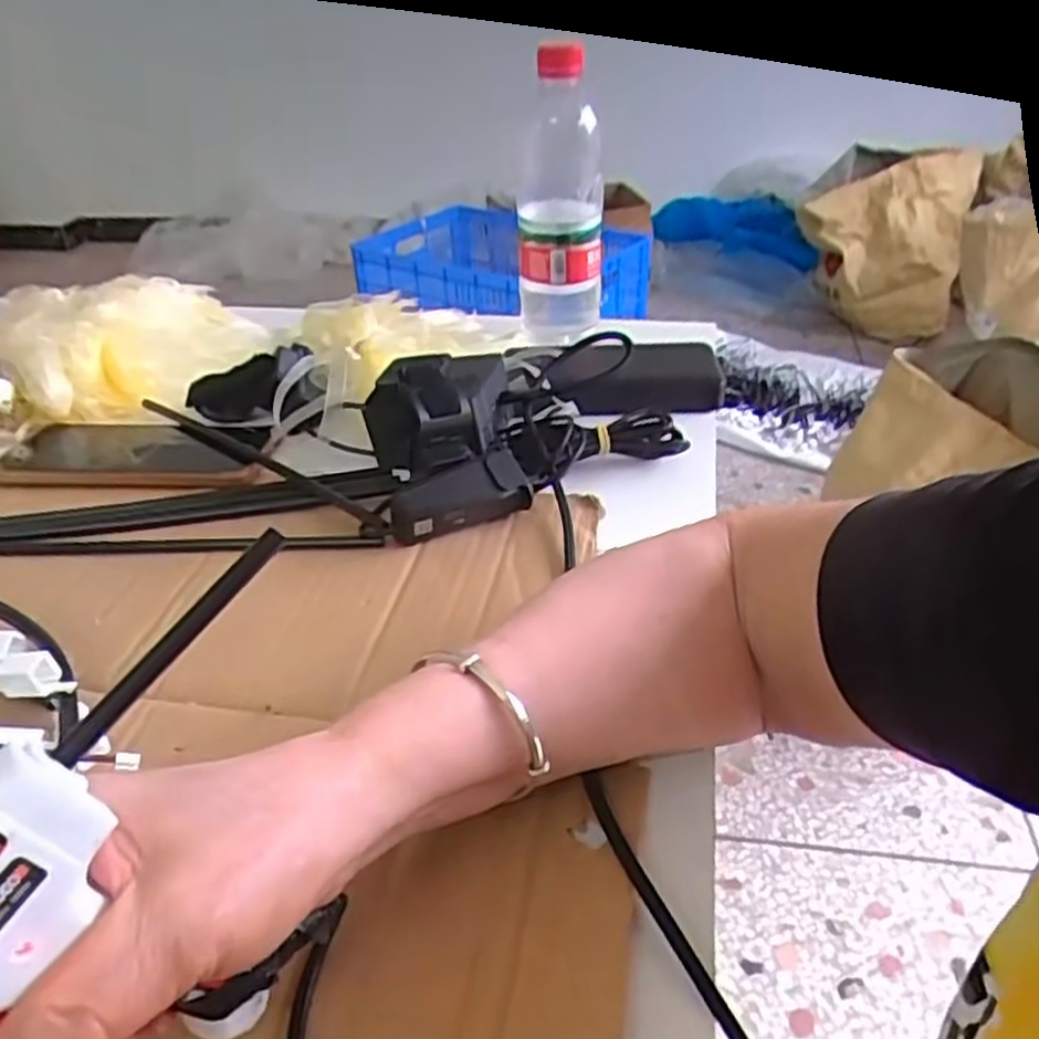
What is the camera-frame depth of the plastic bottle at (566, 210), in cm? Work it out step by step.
Edges: (558, 41), (558, 343)
Physical span parallel to the image plane: about 22.3 cm
Apparent span = 343 - 41 = 302 px
Focal length: about 840 px
Distance from the camera = focal length * physical span / apparent span = 840 * 22.3 / 302 = 62.0 cm
